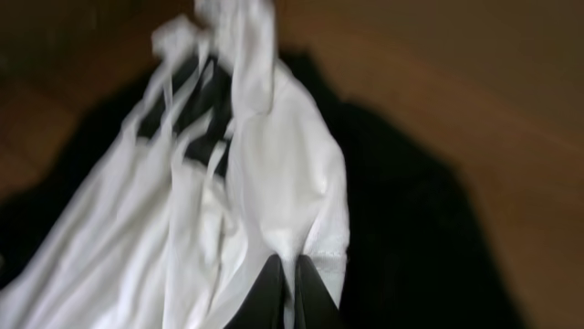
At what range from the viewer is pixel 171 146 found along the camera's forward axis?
0.674 feet

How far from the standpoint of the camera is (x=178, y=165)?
0.196 metres

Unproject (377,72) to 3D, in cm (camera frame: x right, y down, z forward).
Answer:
(7.9, -8.6, 27.5)

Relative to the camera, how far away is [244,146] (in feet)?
0.619

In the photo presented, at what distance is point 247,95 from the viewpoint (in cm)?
21.6

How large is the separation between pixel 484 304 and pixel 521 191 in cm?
9.9

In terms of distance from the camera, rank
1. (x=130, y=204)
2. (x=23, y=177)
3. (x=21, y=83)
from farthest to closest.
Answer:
1. (x=21, y=83)
2. (x=23, y=177)
3. (x=130, y=204)

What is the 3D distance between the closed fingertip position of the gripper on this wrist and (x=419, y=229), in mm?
135

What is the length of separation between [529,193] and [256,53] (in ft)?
0.785

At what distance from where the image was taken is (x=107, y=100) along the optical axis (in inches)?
9.39

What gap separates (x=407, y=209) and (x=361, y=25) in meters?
0.200

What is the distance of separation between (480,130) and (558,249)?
104mm

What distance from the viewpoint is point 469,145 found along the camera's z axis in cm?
24.3

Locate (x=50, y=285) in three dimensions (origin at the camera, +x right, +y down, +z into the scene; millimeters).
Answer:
(-135, 67, 163)

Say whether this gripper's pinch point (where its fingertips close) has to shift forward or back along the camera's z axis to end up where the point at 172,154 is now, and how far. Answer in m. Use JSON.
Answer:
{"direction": "forward", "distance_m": 0.106}

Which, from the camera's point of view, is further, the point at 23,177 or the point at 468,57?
the point at 468,57

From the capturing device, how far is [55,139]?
22.3 centimetres

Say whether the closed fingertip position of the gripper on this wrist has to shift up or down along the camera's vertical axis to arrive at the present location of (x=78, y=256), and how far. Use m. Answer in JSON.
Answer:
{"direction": "down", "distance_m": 0.020}

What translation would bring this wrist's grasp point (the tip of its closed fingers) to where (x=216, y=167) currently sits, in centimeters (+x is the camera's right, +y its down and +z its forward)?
(-4.9, -3.2, 9.9)

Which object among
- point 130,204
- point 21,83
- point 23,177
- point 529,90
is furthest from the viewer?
point 529,90

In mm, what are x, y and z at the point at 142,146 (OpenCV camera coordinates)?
(-106, -13, 210)

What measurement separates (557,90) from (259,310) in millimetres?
343

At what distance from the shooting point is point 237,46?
23.9cm

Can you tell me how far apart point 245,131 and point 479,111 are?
20.8 cm

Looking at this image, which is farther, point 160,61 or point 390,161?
point 160,61

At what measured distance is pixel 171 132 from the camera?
21.2cm

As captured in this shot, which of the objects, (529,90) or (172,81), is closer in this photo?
(172,81)
